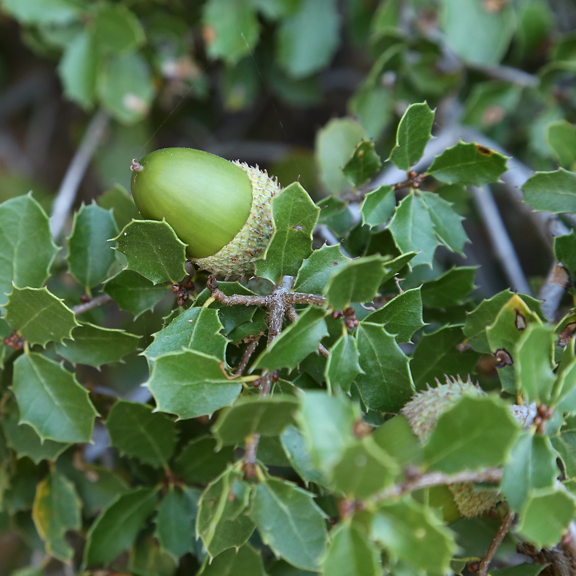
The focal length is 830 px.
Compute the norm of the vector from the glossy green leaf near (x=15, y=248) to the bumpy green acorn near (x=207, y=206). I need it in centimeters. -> 4.4 cm
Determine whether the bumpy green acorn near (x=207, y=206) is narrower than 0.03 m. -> yes
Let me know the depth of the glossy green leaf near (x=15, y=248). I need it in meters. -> 0.153 m
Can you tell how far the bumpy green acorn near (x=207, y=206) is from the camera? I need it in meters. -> 0.130 m
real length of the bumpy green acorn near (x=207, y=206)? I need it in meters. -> 0.025 m
